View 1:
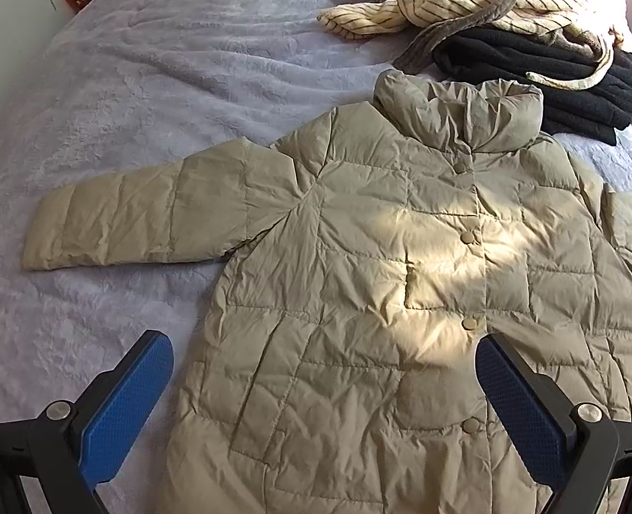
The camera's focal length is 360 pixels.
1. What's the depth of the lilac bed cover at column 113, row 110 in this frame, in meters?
Around 0.584 m
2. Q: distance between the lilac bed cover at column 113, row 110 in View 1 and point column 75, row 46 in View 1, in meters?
Around 0.472 m
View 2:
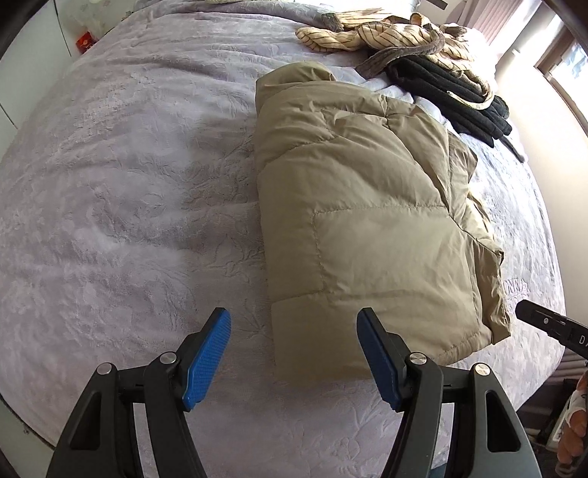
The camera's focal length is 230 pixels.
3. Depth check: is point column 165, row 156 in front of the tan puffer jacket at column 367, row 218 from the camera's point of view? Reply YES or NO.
NO
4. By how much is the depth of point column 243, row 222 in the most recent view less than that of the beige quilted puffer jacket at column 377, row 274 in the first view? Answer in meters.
0.095 m
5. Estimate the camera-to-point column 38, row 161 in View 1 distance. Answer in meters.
Around 0.548 m
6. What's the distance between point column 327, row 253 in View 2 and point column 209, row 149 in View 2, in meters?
Around 0.240 m
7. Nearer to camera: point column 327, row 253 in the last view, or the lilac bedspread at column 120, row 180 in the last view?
Point column 327, row 253 in the last view
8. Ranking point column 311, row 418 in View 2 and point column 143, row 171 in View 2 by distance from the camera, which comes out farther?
Point column 143, row 171 in View 2
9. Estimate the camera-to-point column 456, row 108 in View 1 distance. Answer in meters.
Around 0.424 m
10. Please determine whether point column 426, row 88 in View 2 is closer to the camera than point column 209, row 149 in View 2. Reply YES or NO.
NO
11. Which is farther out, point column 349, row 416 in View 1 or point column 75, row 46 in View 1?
Point column 75, row 46 in View 1
